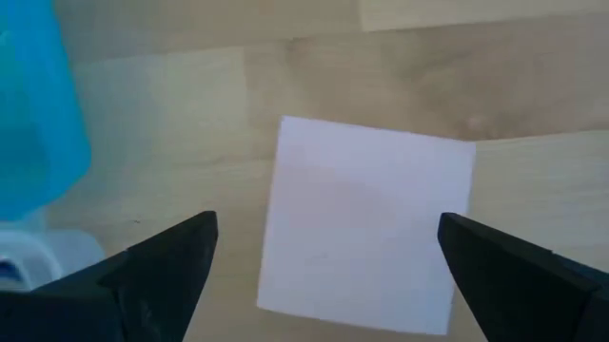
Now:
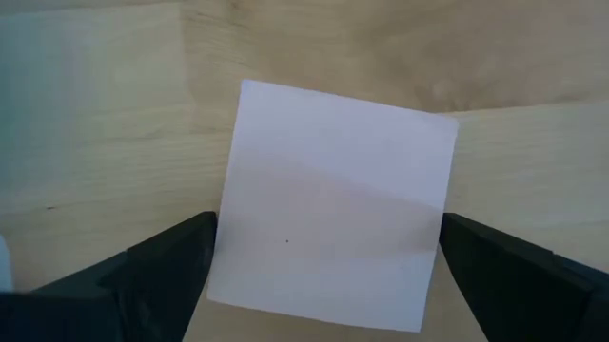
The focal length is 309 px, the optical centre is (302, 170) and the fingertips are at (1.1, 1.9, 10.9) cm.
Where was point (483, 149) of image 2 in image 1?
[514, 174]
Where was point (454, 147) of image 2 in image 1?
[472, 168]
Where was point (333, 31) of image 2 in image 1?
[379, 69]
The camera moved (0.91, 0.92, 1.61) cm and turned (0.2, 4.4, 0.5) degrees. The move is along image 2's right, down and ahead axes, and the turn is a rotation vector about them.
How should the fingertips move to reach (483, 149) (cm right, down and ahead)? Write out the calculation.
Match in image 1: (514, 174)
Lens distortion: small
Corrected for the turn = (514, 174) rotated by (-0.2, -4.4, -0.5) degrees = (481, 173)
Parallax in y = 173 - 149 = 24 px
Pixels from centre = 173 - 170 = 3 px
Depth = (focal length * move down - pixels from centre * move ahead) / parallax = (309 * 0.92 - 3 * 1.61) / 24 = (284.28 - 4.83) / 24 = 279.45 / 24 = 11.6 cm
Right of the camera = (x - centre x) * depth / focal length = (483 - 302) * 11.6 / 309 = 6.8 cm
Down from the camera = (y - centre y) * depth / focal length = (149 - 170) * 11.6 / 309 = -0.8 cm
From the fingertips = (right, down, depth) - fingertips = (6.8, -0.8, 11.6) - (1.1, 1.9, 10.9) = (5.7, -2.7, 0.7) cm
Would closing now pinch that exact spot? no
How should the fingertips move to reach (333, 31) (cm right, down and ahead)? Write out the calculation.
Match in image 1: (379, 69)
Lens distortion: small
Corrected for the turn = (379, 69) rotated by (-0.2, -4.4, -0.5) degrees = (353, 71)
Parallax in y = 71 - 31 = 40 px
Pixels from centre = 71 - 170 = -99 px
Depth = (focal length * move down - pixels from centre * move ahead) / parallax = (309 * 0.92 - (-99) * 1.61) / 40 = (284.28 - (-159.39)) / 40 = 443.67 / 40 = 11.1 cm
Right of the camera = (x - centre x) * depth / focal length = (333 - 302) * 11.1 / 309 = 1.1 cm
Down from the camera = (y - centre y) * depth / focal length = (31 - 170) * 11.1 / 309 = -5.0 cm
From the fingertips = (right, down, depth) - fingertips = (1.1, -5.0, 11.1) - (1.1, 1.9, 10.9) = (0.0, -6.9, 0.2) cm
Would closing now pinch that exact spot? no
